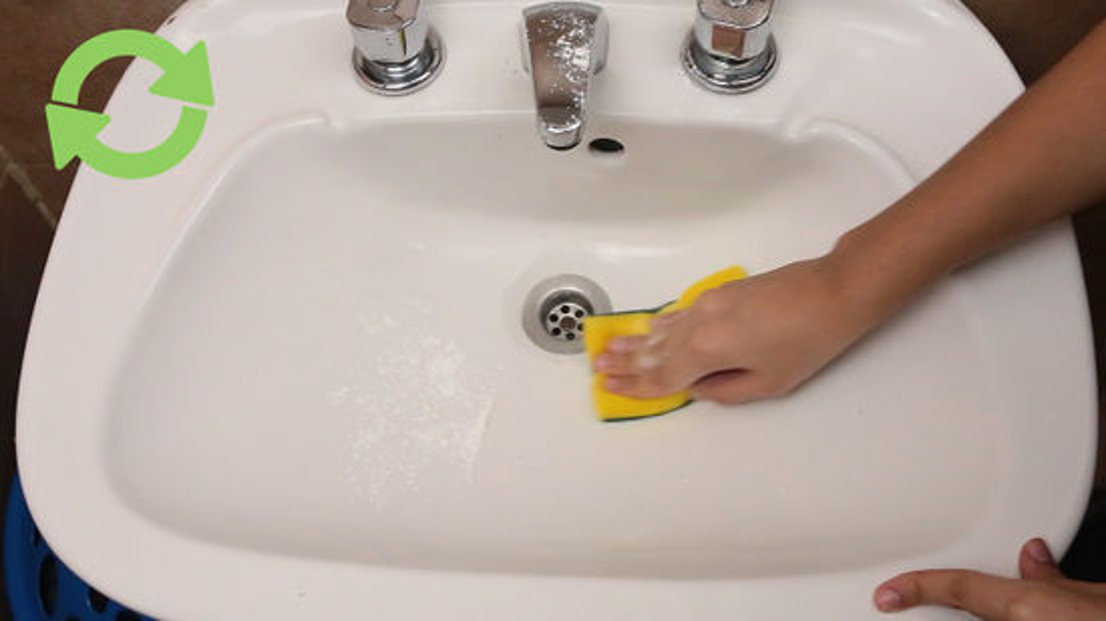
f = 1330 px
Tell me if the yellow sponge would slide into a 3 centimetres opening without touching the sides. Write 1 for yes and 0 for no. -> 0
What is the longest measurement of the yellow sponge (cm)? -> approx. 11.2 centimetres
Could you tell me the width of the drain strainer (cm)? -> approx. 5.0 centimetres
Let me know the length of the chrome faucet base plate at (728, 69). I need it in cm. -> approx. 5.0 centimetres
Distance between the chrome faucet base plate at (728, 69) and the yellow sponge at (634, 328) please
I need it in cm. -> approx. 15.2 centimetres
